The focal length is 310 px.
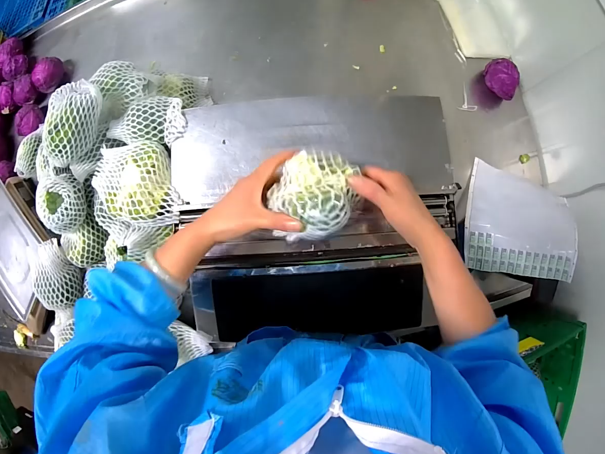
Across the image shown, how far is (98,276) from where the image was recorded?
1.030 feet

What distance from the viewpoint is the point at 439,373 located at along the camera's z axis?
0.287m

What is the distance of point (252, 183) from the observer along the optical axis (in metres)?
0.375

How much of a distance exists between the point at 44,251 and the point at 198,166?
0.403m

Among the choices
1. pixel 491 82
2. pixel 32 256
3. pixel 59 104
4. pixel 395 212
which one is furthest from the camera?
pixel 491 82

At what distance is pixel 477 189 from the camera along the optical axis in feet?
2.150

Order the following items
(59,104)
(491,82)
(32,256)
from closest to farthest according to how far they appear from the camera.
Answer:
1. (59,104)
2. (32,256)
3. (491,82)

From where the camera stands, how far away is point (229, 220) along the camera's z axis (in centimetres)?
35.5

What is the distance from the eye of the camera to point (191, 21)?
2.104ft

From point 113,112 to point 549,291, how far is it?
1.245m

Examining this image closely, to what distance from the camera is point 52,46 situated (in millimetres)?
625

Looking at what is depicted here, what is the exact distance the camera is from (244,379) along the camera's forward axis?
0.844 ft

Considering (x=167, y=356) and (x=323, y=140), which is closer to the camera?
(x=167, y=356)

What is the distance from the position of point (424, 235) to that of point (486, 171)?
473mm

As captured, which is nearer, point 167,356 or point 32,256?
point 167,356

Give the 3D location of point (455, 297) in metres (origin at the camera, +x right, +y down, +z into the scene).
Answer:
(0.188, 0.086, 0.344)

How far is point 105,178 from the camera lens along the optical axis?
0.479 metres

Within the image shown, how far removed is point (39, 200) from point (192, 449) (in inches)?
21.88

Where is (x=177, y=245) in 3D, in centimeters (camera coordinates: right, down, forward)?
(-15.2, 2.3, 36.1)

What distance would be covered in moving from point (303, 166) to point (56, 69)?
0.789 metres

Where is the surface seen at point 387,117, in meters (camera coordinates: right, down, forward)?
(0.150, -0.189, 0.507)

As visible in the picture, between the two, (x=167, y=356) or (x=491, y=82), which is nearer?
(x=167, y=356)

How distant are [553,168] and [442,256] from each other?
674 mm
